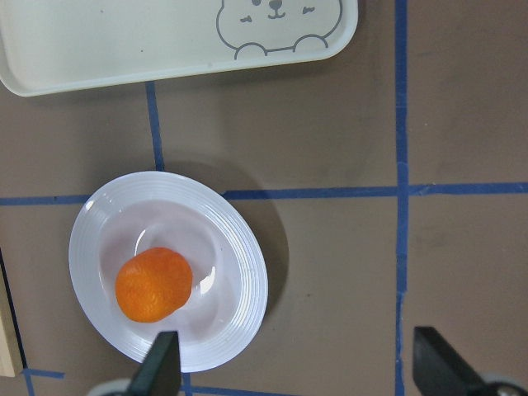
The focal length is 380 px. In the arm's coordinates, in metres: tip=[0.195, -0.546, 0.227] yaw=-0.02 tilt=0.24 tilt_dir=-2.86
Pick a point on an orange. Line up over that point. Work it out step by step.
Orange: at (154, 280)
Spot straight below the gripper: (330, 219)
Error right in the picture ≈ -0.160 m
Error up in the picture ≈ -0.050 m
Picture right, in the arm's axes = (cos(yaw), sin(yaw)) = (cos(-0.02), sin(-0.02)) = (1.000, -0.020)
Picture up, in the arm's axes = (-sin(yaw), cos(yaw)) = (0.020, 1.000)
Move = error right × picture right + error up × picture up = -0.160 × (1.000, -0.020) + (-0.050) × (0.020, 1.000) = (-0.161, -0.047) m
Goal = tip + move = (0.195, -0.546) + (-0.161, -0.047) = (0.034, -0.593) m
Length of the move = √((-0.161)² + (-0.047)²) = 0.168 m
Lined up before the move (within 0.02 m)? 0.168 ≥ 0.02, so no
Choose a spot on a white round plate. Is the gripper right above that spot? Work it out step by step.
White round plate: at (143, 210)
Spot straight below the gripper: (330, 219)
Error right in the picture ≈ -0.191 m
Error up in the picture ≈ 0.008 m
Picture right, in the arm's axes = (cos(yaw), sin(yaw)) = (cos(-0.02), sin(-0.02)) = (1.000, -0.020)
Picture up, in the arm's axes = (-sin(yaw), cos(yaw)) = (0.020, 1.000)
Move = error right × picture right + error up × picture up = -0.191 × (1.000, -0.020) + 0.008 × (0.020, 1.000) = (-0.191, 0.012) m
Goal = tip + move = (0.195, -0.546) + (-0.191, 0.012) = (0.004, -0.534) m
Length of the move = √((-0.191)² + 0.012²) = 0.191 m
Lined up (within 0.02 m)? 0.191 ≥ 0.02, so no
